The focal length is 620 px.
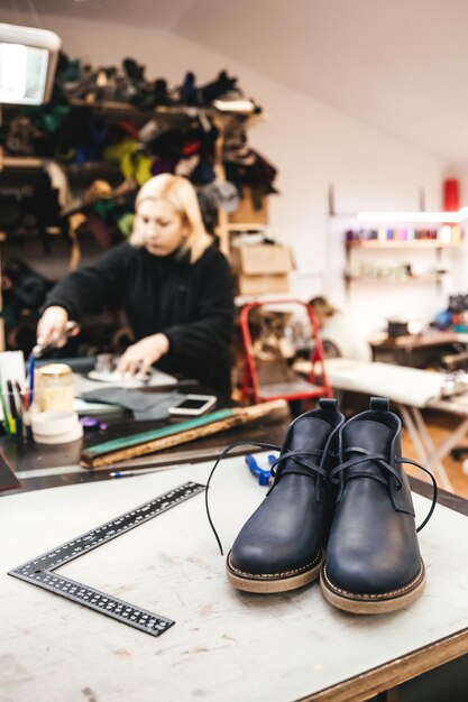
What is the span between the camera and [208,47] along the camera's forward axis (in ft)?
13.9

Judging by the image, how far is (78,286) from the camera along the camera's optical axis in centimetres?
235

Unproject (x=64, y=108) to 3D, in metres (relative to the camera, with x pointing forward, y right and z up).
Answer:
(3.50, -0.96, 1.37)

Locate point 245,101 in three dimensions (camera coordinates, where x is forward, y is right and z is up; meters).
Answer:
(3.85, 0.07, 1.55)

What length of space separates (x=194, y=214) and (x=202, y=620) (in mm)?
1800

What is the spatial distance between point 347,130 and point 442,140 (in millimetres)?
1249

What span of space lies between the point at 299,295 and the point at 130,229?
1.85m

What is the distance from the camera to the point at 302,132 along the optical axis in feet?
15.5

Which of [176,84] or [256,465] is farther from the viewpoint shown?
[176,84]

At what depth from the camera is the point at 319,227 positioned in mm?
5059

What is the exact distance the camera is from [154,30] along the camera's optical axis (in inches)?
154

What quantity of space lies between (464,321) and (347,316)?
1789 millimetres

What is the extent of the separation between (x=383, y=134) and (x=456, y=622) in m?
1.84

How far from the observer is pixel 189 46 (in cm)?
432

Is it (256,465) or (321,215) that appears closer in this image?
(256,465)

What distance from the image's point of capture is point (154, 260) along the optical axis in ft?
7.72

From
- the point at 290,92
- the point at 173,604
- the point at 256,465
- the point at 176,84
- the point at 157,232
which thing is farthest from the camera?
the point at 176,84

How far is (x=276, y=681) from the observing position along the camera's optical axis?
553 millimetres

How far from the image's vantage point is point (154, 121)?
3.71m

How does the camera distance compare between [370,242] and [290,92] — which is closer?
[290,92]

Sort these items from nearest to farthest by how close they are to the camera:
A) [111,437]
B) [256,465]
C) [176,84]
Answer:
[256,465]
[111,437]
[176,84]

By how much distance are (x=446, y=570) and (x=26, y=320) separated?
10.8 ft

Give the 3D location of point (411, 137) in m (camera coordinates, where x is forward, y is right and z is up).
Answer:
(1.74, 0.50, 0.60)
